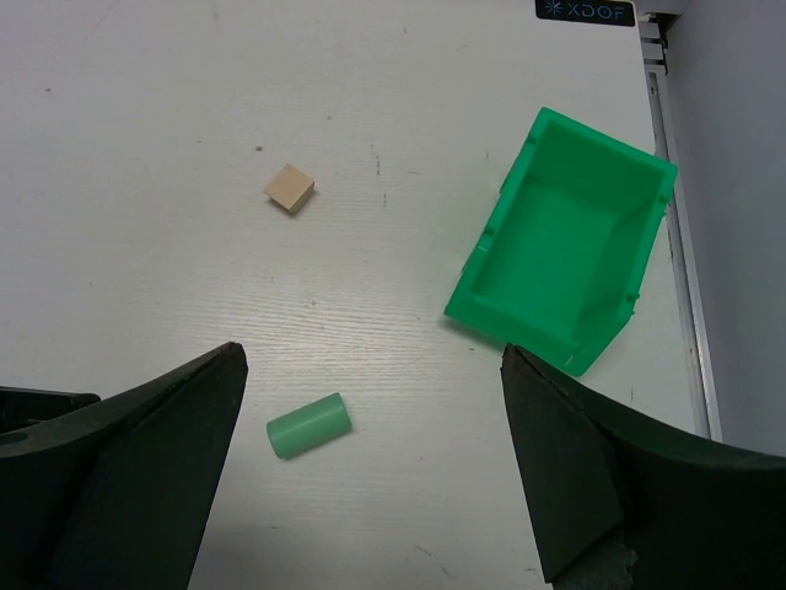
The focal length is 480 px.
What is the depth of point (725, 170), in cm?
46.6
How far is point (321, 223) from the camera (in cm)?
43.2
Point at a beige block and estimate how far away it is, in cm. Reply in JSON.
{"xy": [290, 187], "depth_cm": 42.0}
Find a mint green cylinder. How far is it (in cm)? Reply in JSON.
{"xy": [303, 429], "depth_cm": 36.0}
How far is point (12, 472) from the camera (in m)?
0.059
